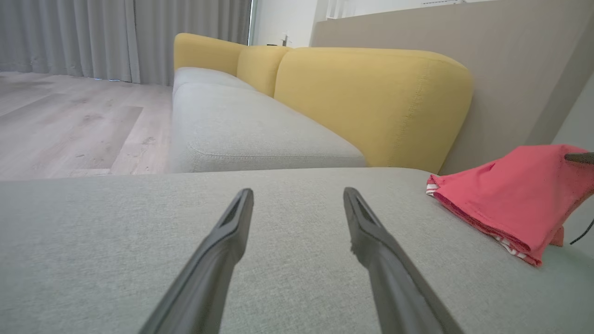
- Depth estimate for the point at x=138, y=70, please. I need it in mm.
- about 2791 millimetres
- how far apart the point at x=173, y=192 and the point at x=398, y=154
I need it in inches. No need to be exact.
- about 26 inches
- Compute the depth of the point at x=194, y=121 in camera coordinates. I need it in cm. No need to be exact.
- about 65 centimetres
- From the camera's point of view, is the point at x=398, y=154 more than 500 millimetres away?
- yes
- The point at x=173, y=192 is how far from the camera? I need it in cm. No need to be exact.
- about 27 centimetres
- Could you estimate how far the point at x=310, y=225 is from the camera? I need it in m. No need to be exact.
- about 0.25 metres
